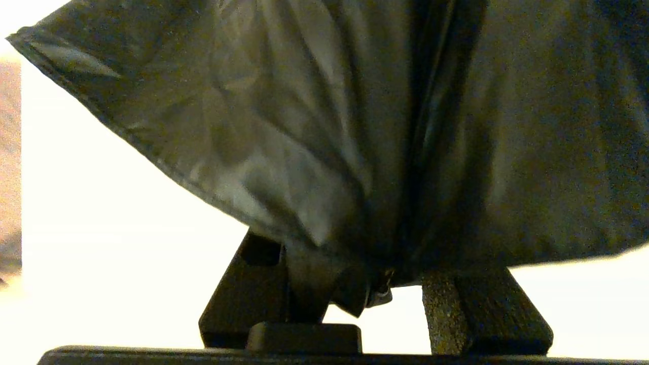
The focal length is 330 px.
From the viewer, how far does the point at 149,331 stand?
263 mm

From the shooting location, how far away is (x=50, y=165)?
24.0cm

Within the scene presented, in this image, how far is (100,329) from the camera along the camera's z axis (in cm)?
26.1

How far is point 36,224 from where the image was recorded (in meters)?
0.248

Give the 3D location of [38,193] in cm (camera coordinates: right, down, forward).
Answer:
(-21.7, 0.7, 24.3)

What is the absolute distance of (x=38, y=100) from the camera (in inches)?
8.62

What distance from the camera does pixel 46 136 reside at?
0.229 metres

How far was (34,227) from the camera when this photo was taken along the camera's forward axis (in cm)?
25.1

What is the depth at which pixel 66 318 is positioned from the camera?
262 millimetres

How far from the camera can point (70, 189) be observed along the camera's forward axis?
25.3 centimetres
